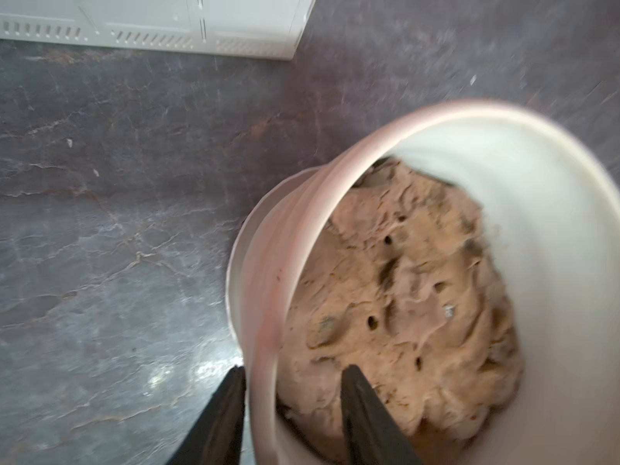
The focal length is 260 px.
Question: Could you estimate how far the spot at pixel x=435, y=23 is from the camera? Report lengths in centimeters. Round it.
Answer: 31

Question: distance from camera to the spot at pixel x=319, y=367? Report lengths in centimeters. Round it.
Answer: 15

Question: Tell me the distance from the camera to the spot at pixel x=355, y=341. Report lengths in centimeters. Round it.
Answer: 15

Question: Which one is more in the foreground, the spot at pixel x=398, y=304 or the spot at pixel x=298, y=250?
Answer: spot at pixel x=298, y=250

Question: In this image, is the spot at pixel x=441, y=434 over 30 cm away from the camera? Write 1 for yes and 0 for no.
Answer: 0

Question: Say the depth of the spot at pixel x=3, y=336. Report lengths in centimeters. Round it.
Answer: 19

